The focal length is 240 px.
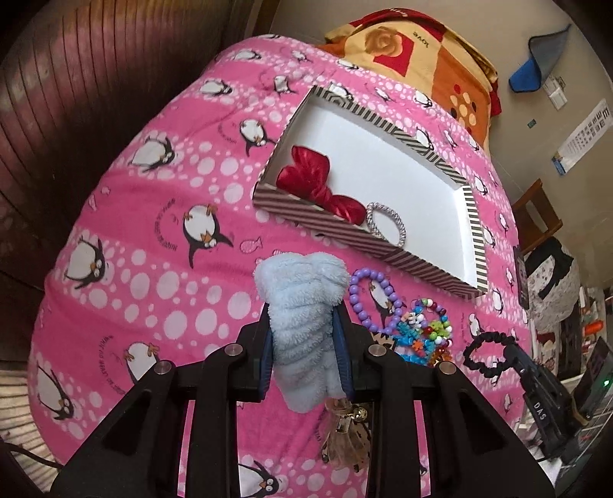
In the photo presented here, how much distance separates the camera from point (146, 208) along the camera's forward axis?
7.17 inches

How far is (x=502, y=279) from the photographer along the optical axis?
36.0 centimetres

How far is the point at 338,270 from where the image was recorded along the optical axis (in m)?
0.116

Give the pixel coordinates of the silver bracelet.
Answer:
(386, 226)

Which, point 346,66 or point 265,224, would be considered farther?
point 346,66

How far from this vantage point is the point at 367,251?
0.794 feet

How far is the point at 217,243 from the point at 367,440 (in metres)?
0.217

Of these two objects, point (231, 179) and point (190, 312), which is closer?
point (190, 312)

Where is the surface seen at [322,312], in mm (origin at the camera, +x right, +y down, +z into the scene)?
(8, 27, 101)

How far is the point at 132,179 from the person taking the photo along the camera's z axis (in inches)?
7.25

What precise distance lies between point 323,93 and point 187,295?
0.327m

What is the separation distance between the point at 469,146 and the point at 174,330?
69.3cm

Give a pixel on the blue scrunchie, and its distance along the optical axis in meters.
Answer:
[303, 303], 0.097 meters

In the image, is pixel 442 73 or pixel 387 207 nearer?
pixel 387 207

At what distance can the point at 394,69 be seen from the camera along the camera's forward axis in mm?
415

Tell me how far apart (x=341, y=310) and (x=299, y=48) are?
0.538 meters

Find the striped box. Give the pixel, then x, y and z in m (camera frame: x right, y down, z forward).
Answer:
(472, 214), at (0.293, -0.063, 0.328)

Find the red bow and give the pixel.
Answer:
(318, 184)

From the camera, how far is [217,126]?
9.38 inches

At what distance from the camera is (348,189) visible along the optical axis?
272 mm

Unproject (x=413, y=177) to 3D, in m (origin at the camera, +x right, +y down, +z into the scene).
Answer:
(0.176, -0.119, 0.338)
